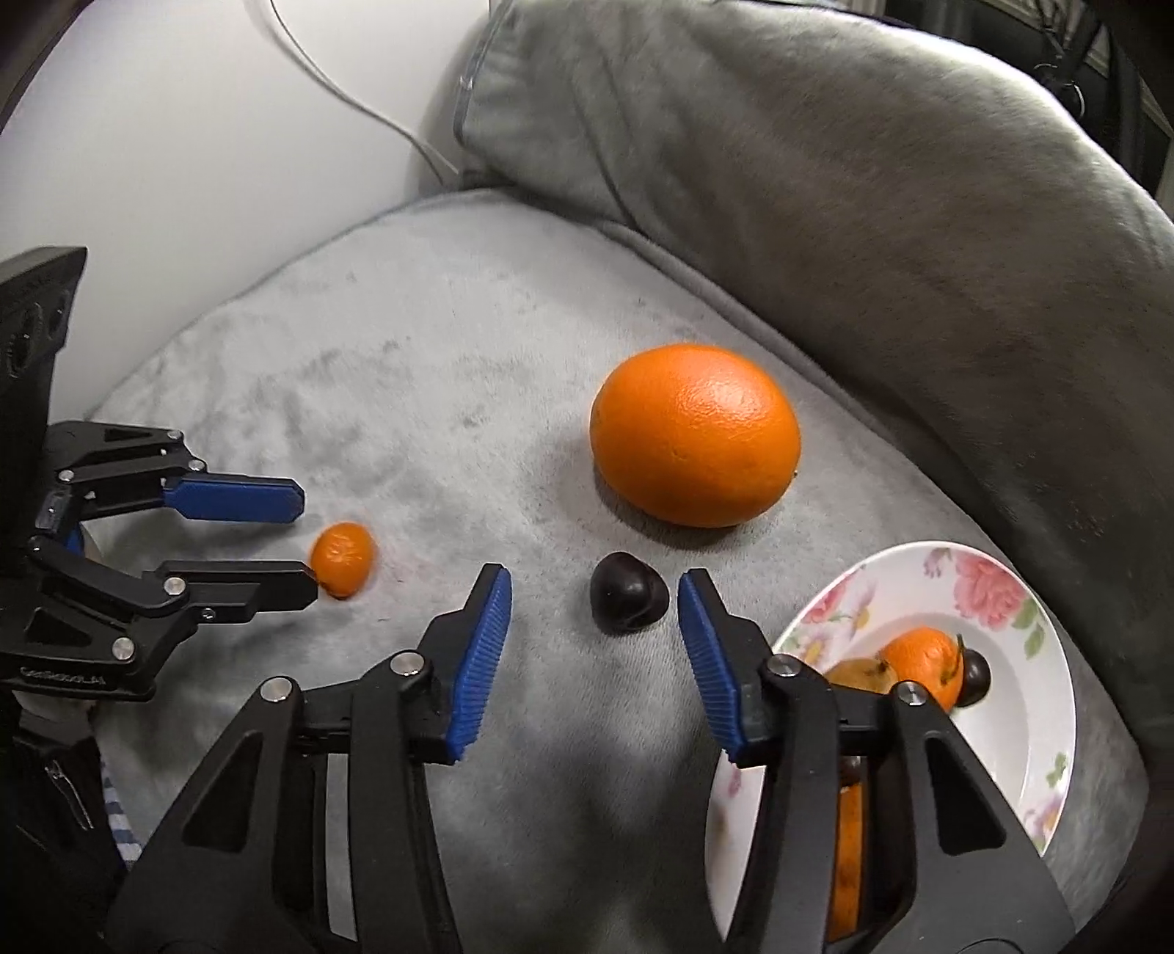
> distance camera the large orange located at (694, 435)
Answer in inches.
5.3
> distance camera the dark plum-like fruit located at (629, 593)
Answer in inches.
5.4
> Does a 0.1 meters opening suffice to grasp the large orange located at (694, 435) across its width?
Yes
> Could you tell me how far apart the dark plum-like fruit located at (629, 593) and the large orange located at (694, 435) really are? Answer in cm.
5.3
